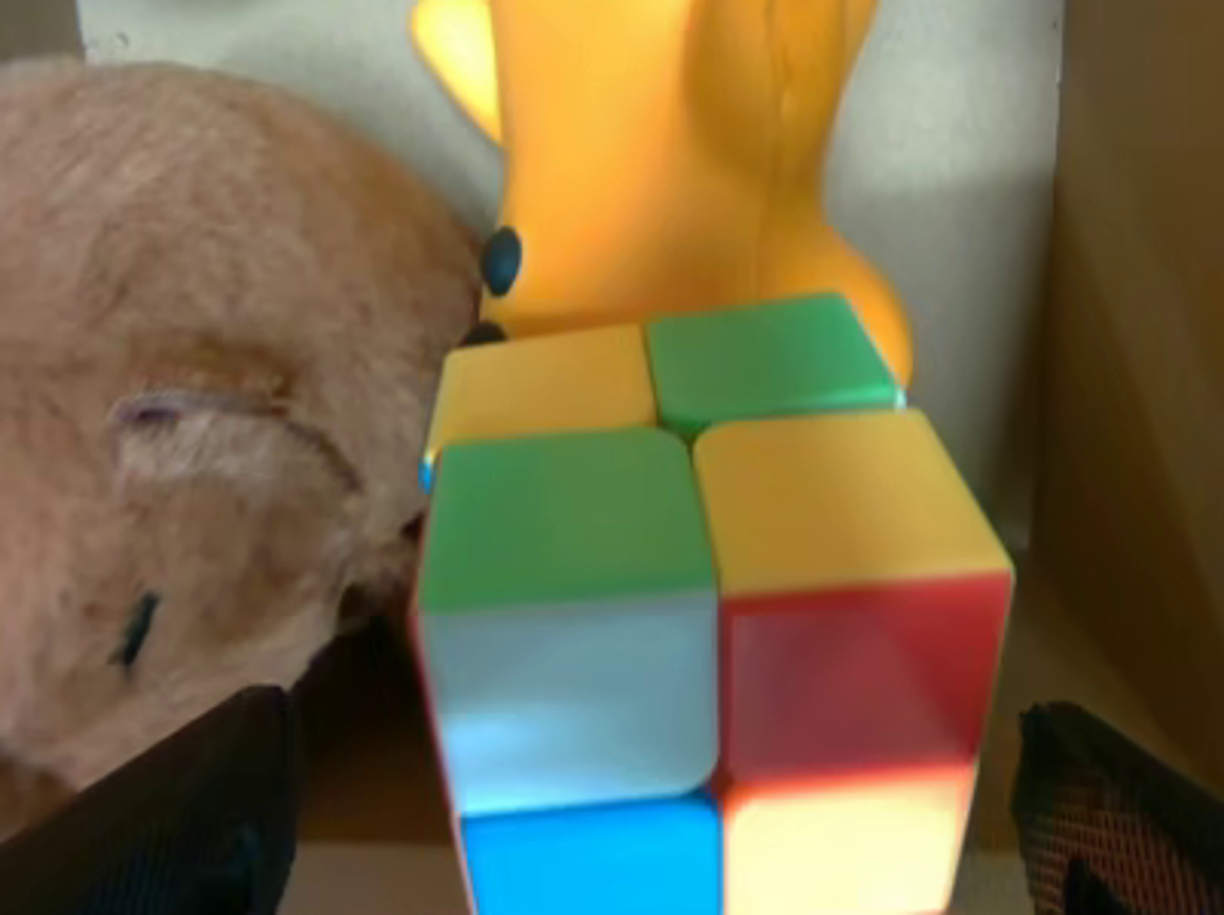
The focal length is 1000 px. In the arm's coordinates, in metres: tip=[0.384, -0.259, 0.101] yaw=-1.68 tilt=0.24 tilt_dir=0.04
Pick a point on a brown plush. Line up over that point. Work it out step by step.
Brown plush: pixel (56, 495)
Spot straight below the gripper: (656, 737)
Error right in the image ≈ -0.061 m
Error up in the image ≈ 0.022 m
Image right, in the arm's axes = (cos(yaw), sin(yaw)) = (cos(-1.68), sin(-1.68)) = (-0.109, -0.994)
Image up, in the arm's axes = (-sin(yaw), cos(yaw)) = (0.994, -0.109)
Move = error right × image right + error up × image up = -0.061 × (-0.109, -0.994) + 0.022 × (0.994, -0.109) = (0.029, 0.058) m
Target = tip + move = (0.384, -0.259) + (0.029, 0.058) = (0.413, -0.201) m
Distance to move = √(0.029² + 0.058²) = 0.065 m
Lined up before moving (within 0.02 m)? 0.065 ≥ 0.02, so no
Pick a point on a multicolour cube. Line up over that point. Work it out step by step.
Multicolour cube: pixel (718, 581)
Spot straight below the gripper: (656, 737)
Error right in the image ≈ 0.006 m
Error up in the image ≈ 0.022 m
Image right, in the arm's axes = (cos(yaw), sin(yaw)) = (cos(-1.68), sin(-1.68)) = (-0.109, -0.994)
Image up, in the arm's axes = (-sin(yaw), cos(yaw)) = (0.994, -0.109)
Move = error right × image right + error up × image up = 0.006 × (-0.109, -0.994) + 0.022 × (0.994, -0.109) = (0.021, -0.008) m
Target = tip + move = (0.384, -0.259) + (0.021, -0.008) = (0.405, -0.267) m
Distance to move = √(0.021² + (-0.008)²) = 0.022 m
Lined up before moving (within 0.02 m)? 0.022 ≥ 0.02, so no
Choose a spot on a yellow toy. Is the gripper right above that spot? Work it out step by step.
Yellow toy: pixel (645, 59)
Spot straight below the gripper: (656, 737)
Error right in the image ≈ -0.004 m
Error up in the image ≈ 0.067 m
Image right, in the arm's axes = (cos(yaw), sin(yaw)) = (cos(-1.68), sin(-1.68)) = (-0.109, -0.994)
Image up, in the arm's axes = (-sin(yaw), cos(yaw)) = (0.994, -0.109)
Move = error right × image right + error up × image up = -0.004 × (-0.109, -0.994) + 0.067 × (0.994, -0.109) = (0.067, -0.003) m
Target = tip + move = (0.384, -0.259) + (0.067, -0.003) = (0.451, -0.262) m
Distance to move = √(0.067² + (-0.003)²) = 0.067 m
Lined up (within 0.02 m)? 0.067 ≥ 0.02, so no
